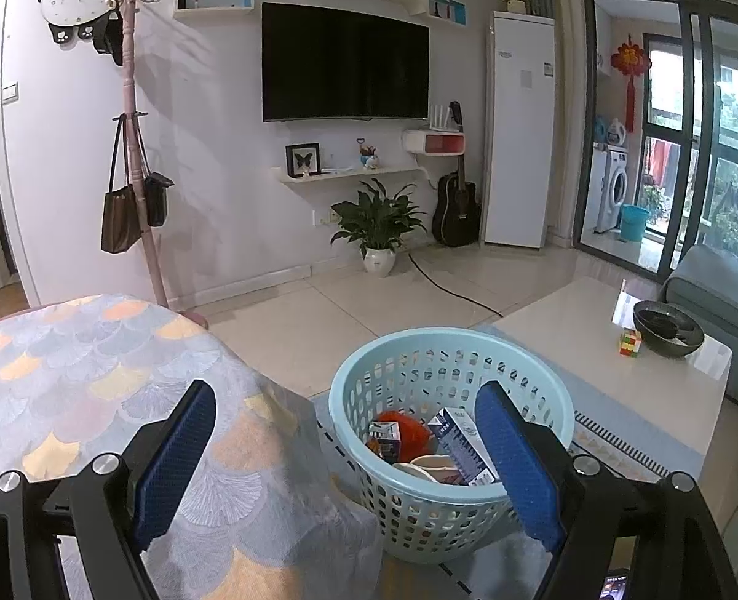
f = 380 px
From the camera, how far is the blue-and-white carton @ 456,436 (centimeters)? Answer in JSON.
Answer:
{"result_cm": 47}
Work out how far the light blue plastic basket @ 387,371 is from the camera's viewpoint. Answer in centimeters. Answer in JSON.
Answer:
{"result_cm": 49}
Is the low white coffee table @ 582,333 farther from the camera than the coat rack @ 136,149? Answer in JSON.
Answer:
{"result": false}
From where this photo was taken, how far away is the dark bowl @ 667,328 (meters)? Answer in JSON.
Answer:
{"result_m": 0.86}
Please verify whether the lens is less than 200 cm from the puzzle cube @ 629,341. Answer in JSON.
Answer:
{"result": true}
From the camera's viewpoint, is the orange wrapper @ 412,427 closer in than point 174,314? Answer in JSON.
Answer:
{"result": false}
